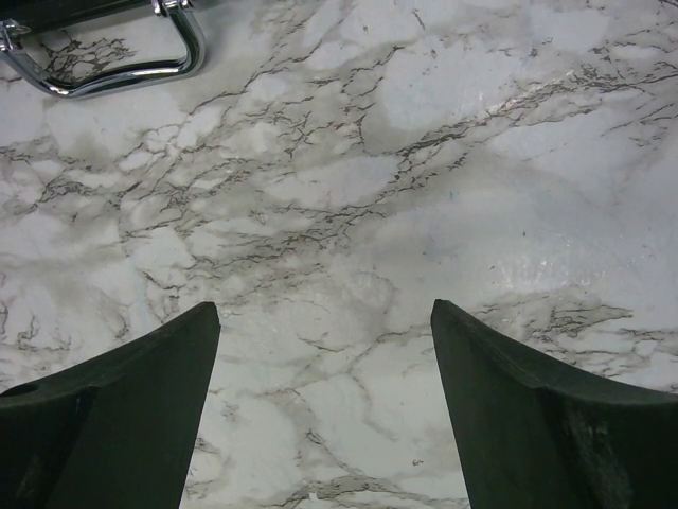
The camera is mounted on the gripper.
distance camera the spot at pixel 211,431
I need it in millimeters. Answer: 298 millimeters from the camera.
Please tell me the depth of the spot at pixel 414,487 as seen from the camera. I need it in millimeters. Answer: That's 274 millimeters.
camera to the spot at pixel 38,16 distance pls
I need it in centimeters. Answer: Around 21.1 centimeters.
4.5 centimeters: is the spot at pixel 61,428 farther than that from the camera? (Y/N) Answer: Y
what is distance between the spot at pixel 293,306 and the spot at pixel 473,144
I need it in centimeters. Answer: 13.8 centimeters
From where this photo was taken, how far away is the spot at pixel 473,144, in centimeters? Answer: Approximately 21.1 centimeters.
